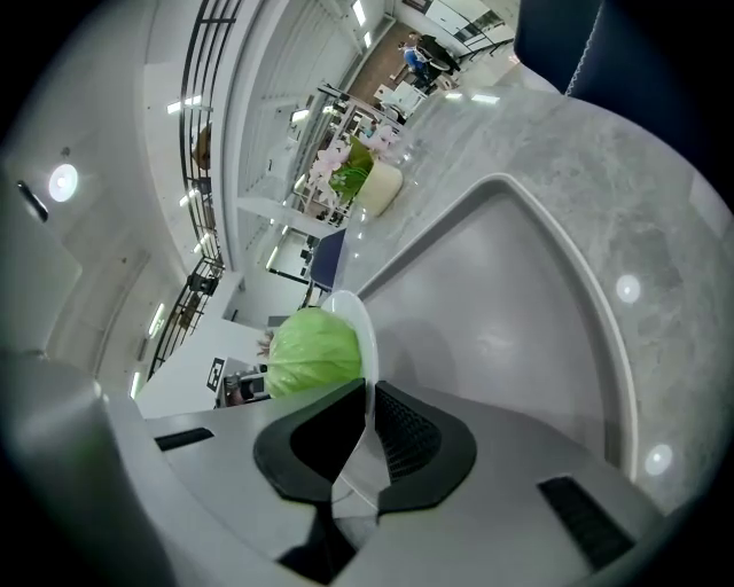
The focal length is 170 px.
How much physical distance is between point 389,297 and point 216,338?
10.393ft

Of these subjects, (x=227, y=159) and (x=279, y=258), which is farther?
(x=279, y=258)

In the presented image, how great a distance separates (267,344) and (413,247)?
130.7 centimetres

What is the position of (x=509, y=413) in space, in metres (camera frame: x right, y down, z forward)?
(0.099, 0.082, 0.086)

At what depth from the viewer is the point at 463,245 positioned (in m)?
0.142

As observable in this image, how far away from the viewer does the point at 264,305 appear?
453.9 centimetres

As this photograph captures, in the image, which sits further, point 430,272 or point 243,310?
point 243,310

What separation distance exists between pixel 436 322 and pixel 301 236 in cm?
546.6

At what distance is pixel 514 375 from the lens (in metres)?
0.079

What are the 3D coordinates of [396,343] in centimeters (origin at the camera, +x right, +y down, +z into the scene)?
(3.3, 5.4, 19.1)

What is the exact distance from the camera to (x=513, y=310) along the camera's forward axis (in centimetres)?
9.2

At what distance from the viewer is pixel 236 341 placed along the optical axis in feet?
7.632

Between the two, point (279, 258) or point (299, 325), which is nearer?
point (299, 325)

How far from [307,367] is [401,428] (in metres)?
0.078

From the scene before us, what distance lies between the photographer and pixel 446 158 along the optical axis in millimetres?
224

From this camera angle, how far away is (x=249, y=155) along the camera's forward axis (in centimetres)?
197.8

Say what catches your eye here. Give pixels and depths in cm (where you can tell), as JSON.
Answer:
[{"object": "dish", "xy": [368, 343]}, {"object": "cabbage", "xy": [306, 353], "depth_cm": 12.2}, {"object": "tray floor", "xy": [505, 310], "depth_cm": 9.7}]

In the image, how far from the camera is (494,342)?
9.7 centimetres
